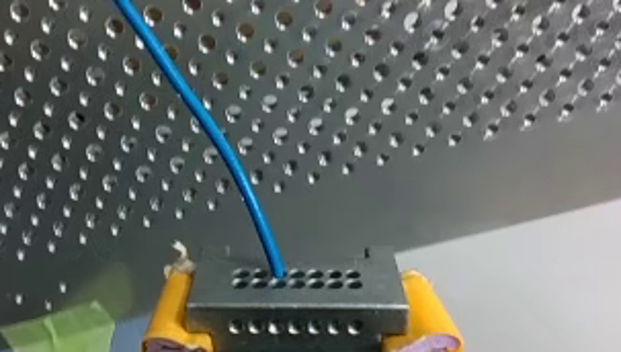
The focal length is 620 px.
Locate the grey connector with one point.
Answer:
(298, 305)

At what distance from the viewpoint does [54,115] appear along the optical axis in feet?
1.055

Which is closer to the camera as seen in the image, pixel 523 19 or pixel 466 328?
pixel 523 19

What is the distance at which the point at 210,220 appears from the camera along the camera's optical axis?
0.358 m

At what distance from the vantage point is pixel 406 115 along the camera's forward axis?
0.333 m

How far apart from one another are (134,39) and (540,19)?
7.94 inches

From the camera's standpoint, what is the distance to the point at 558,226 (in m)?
0.374

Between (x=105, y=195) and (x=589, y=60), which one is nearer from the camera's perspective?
(x=589, y=60)

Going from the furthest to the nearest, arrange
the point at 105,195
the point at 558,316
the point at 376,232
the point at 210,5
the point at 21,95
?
the point at 558,316, the point at 376,232, the point at 105,195, the point at 21,95, the point at 210,5

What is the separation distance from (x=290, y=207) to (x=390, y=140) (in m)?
0.069

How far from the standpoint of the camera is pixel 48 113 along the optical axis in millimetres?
322

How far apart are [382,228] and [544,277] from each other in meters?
0.112

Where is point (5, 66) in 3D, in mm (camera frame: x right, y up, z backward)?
(-154, 55, -311)

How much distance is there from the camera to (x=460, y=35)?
1.030ft

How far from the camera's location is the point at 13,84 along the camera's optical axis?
0.312 m

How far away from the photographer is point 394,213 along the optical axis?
36.3cm

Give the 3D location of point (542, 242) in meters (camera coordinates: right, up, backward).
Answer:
(0.140, -0.041, -0.380)

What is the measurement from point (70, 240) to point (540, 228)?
0.916ft
